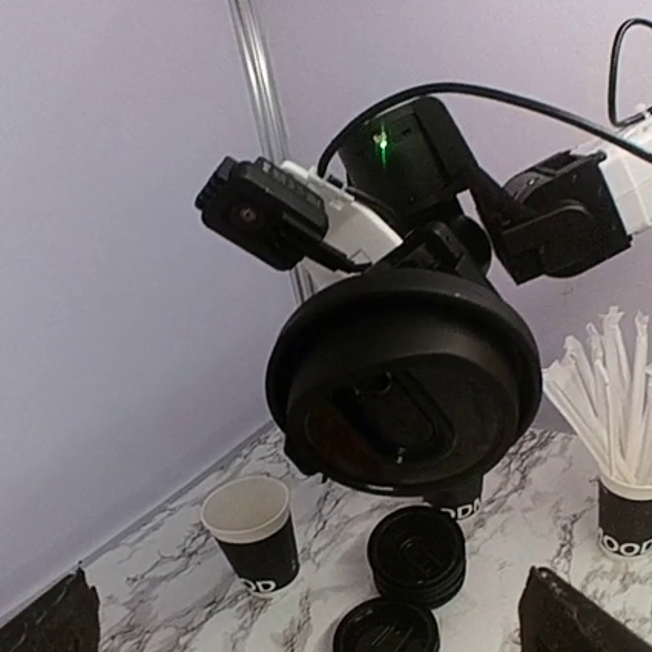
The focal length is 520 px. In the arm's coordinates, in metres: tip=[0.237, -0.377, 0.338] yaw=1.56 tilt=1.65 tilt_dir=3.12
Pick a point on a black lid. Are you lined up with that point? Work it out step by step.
Black lid: pixel (387, 642)
Where the gripper would land if lowered vertically: below the image
Gap right in the image ≈ 0.010 m
Gap up in the image ≈ 0.210 m
Image right, in the arm's axes = (cos(yaw), sin(yaw)) = (cos(1.56), sin(1.56)) = (0.011, 1.000)
Image up, in the arm's axes = (-sin(yaw), cos(yaw)) = (-1.000, 0.011)
Move = gap right * image right + gap up * image up = 0.010 * (0.011, 1.000) + 0.210 * (-1.000, 0.011) = (-0.210, 0.012) m
Target = tip + move = (0.237, -0.377) + (-0.210, 0.012) = (0.027, -0.365) m
Length of the move = sqrt((-0.210)^2 + 0.012^2) = 0.210 m
Lined up (within 0.02 m)? 0.210 >= 0.02, so no
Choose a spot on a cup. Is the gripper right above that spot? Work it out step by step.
Cup: pixel (247, 516)
Where the gripper would land if lowered vertically: below the image
Gap right in the image ≈ -0.106 m
Gap up in the image ≈ 0.331 m
Image right, in the arm's axes = (cos(yaw), sin(yaw)) = (cos(1.56), sin(1.56)) = (0.011, 1.000)
Image up, in the arm's axes = (-sin(yaw), cos(yaw)) = (-1.000, 0.011)
Move = gap right * image right + gap up * image up = -0.106 * (0.011, 1.000) + 0.331 * (-1.000, 0.011) = (-0.332, -0.102) m
Target = tip + move = (0.237, -0.377) + (-0.332, -0.102) = (-0.095, -0.479) m
Length of the move = sqrt((-0.332)^2 + (-0.102)^2) = 0.347 m
Lined up (within 0.02 m)? 0.347 >= 0.02, so no
